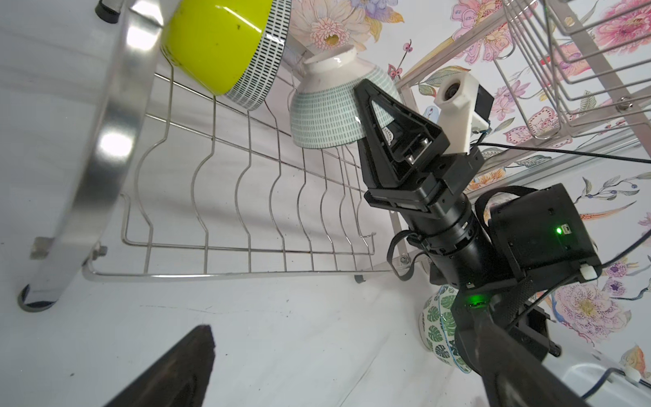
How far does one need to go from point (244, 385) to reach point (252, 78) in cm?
22.9

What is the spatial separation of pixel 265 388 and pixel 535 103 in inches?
27.66

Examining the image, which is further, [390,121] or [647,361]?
[647,361]

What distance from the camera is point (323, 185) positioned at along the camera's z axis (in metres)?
0.406

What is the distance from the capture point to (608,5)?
1.308 ft

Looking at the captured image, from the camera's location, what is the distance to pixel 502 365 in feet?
0.264

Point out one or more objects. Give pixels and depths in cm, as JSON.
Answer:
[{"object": "pale green dashed bowl", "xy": [327, 117], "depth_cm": 22.5}, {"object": "lime green bowl", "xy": [217, 27], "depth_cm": 18.1}, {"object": "white leaf-print bowl", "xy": [437, 325], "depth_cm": 42.1}]

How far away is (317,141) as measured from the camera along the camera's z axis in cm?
23.2

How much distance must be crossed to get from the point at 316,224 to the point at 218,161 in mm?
140

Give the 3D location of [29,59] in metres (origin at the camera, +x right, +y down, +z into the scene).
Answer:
(-0.209, -0.096, 0.207)

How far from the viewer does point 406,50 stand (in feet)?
1.566

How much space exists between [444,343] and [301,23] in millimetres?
514

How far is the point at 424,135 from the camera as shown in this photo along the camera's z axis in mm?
224

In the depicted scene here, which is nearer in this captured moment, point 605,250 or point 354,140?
point 354,140

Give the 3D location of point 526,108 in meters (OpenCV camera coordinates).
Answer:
(0.456, -0.202, 0.577)

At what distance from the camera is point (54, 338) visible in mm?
175

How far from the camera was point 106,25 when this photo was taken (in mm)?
254

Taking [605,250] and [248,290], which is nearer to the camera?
[248,290]
